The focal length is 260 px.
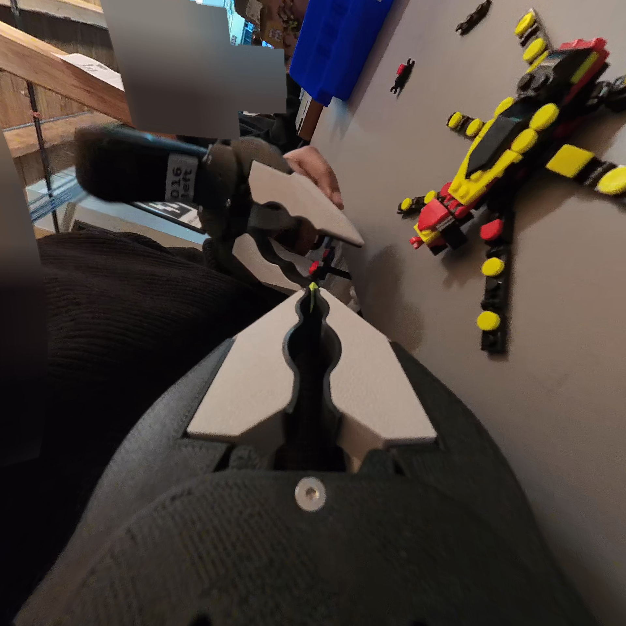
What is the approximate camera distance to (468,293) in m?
0.130

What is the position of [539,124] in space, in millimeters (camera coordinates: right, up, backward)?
(84, 70, -97)

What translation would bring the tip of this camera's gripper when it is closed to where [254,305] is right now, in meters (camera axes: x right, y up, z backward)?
(-0.069, -0.005, -0.158)

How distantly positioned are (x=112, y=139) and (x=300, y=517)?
0.210m

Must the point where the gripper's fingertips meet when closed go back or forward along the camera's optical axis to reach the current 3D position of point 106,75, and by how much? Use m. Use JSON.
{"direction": "forward", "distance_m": 1.327}

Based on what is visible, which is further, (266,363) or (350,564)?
(266,363)

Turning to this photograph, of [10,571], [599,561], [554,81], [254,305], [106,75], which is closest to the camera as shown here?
[599,561]

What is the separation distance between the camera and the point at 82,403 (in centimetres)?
16.7

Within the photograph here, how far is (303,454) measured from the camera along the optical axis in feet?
0.572

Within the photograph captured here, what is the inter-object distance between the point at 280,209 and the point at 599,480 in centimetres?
19.9

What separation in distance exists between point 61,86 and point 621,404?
7.817 feet

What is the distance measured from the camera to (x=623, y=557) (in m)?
0.067

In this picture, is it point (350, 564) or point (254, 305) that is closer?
point (350, 564)

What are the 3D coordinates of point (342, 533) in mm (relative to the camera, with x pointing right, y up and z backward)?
(5, -38, -45)

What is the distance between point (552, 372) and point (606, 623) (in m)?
0.064

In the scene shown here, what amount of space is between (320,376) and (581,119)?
0.195 metres

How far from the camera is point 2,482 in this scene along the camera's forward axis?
14.4 cm

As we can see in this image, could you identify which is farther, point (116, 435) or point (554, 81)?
point (116, 435)

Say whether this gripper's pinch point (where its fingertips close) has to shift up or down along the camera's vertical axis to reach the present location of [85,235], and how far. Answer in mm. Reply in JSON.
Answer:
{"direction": "up", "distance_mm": 72}

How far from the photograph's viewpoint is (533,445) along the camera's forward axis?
0.090 metres

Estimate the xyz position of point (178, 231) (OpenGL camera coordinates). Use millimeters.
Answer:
(-1781, 1079, -3469)

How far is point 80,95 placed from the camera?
1479 millimetres

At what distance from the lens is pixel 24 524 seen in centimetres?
14.2

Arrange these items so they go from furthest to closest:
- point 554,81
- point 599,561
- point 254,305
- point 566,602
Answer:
point 254,305
point 554,81
point 599,561
point 566,602

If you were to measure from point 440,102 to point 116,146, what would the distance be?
0.728ft

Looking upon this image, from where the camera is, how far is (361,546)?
0.143 feet

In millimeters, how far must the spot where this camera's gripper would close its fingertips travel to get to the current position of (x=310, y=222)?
43
